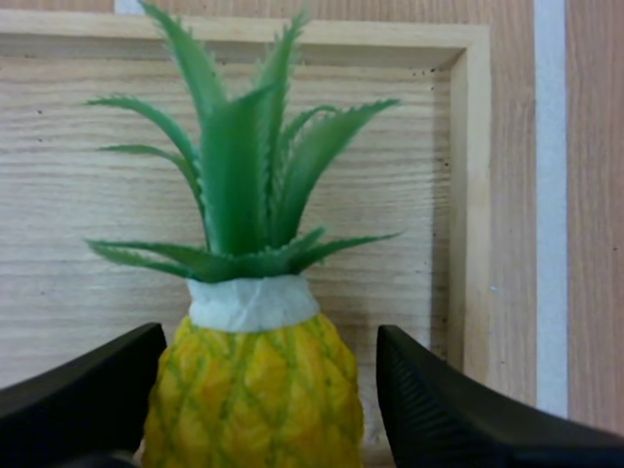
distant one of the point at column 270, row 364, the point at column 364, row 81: the point at column 364, row 81
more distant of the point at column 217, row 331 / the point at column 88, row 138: the point at column 88, row 138
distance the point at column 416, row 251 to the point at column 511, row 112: 0.066 m
